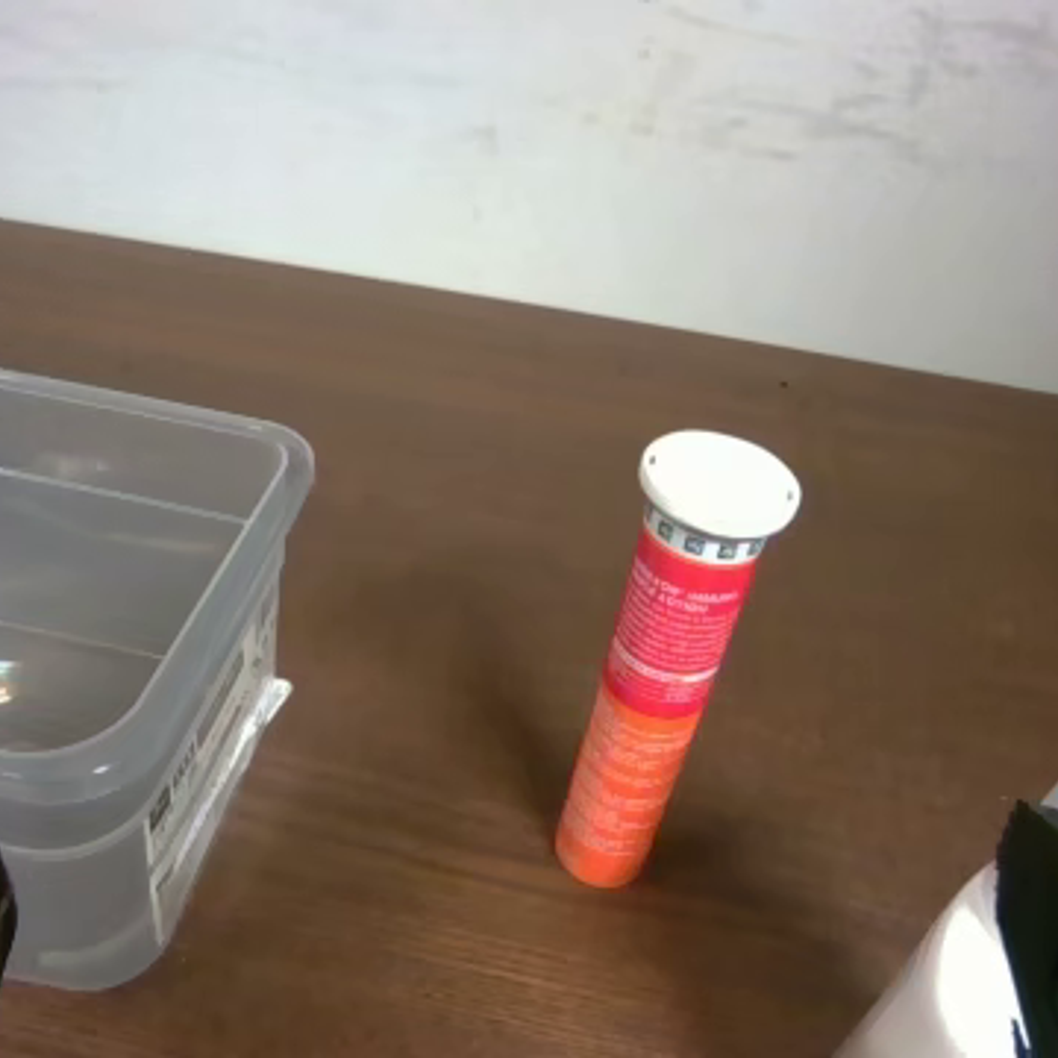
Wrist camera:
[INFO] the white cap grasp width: 3.4 centimeters
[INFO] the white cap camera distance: 20.8 centimeters
